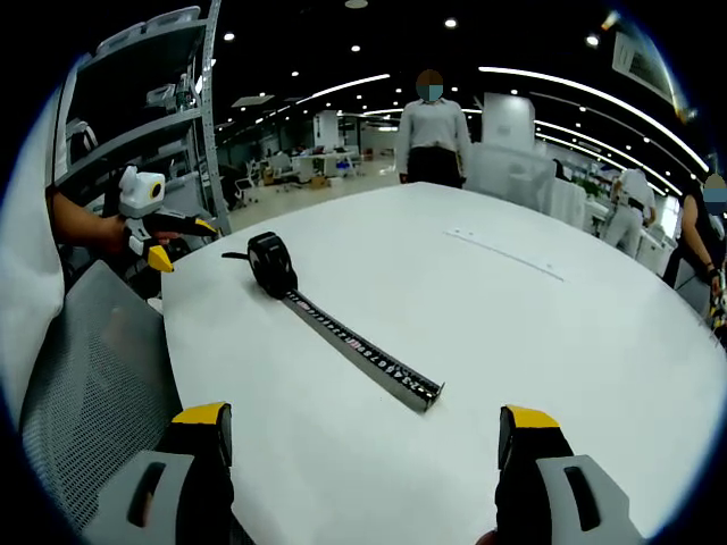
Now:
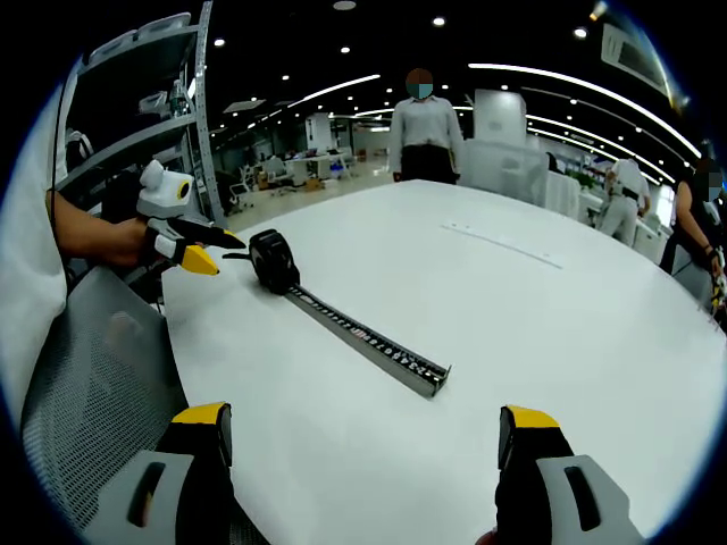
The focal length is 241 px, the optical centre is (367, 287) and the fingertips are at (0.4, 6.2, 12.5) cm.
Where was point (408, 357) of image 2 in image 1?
[402, 370]
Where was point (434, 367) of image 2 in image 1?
[427, 383]
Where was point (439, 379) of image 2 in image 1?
[431, 396]
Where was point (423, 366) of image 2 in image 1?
[416, 381]
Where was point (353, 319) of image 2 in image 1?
[349, 329]
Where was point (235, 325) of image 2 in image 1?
[232, 326]
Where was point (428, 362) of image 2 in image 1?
[422, 378]
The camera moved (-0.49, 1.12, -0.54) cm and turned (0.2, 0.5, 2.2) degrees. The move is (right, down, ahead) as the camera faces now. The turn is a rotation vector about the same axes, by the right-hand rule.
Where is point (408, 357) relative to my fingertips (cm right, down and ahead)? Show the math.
Match in image 1: (402, 370)
Lens distortion: too large to triangulate
Depth ≈ 22.2 cm
Right of the camera ≈ 3.9 cm
Down from the camera ≈ 6.6 cm
From the fingertips = (right, down, depth) − fingertips = (3.9, 6.6, 22.2) − (0.4, 6.2, 12.5) = (3.5, 0.4, 9.7) cm
Between the fingers? no
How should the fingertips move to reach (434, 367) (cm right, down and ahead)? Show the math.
Match in image 1: (427, 383)
Lens distortion: too large to triangulate
Depth ≈ 20.6 cm
Right of the camera ≈ 6.1 cm
Down from the camera ≈ 7.3 cm
From the fingertips = (right, down, depth) − fingertips = (6.1, 7.3, 20.6) − (0.4, 6.2, 12.5) = (5.7, 1.1, 8.1) cm
Between the fingers? no
